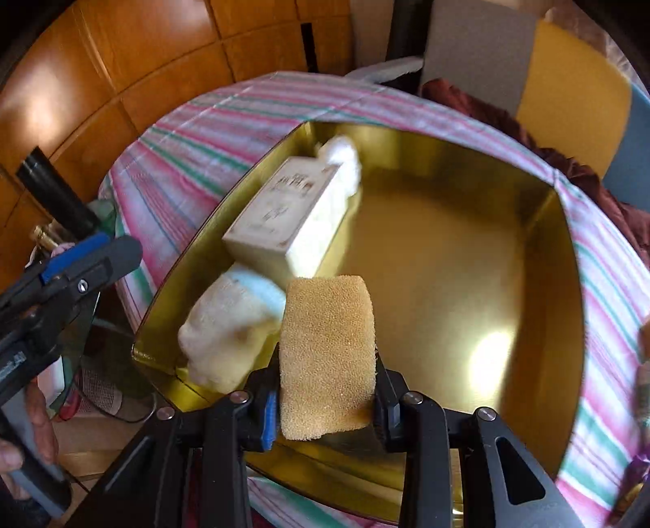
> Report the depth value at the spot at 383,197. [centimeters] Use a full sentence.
The spot at 383,197 is at a depth of 21.6 centimetres.
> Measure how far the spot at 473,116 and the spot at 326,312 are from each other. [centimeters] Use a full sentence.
The spot at 326,312 lies at a distance from the spot at 473,116 of about 47.9 centimetres.
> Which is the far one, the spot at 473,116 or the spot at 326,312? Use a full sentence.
Of the spot at 473,116 and the spot at 326,312, the one farther from the camera is the spot at 473,116.
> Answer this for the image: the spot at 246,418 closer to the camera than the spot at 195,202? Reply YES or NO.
YES.
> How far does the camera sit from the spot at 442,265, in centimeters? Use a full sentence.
The spot at 442,265 is at a depth of 17.7 centimetres.
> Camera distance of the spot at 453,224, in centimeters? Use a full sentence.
The depth at the spot at 453,224 is 19.3 centimetres.
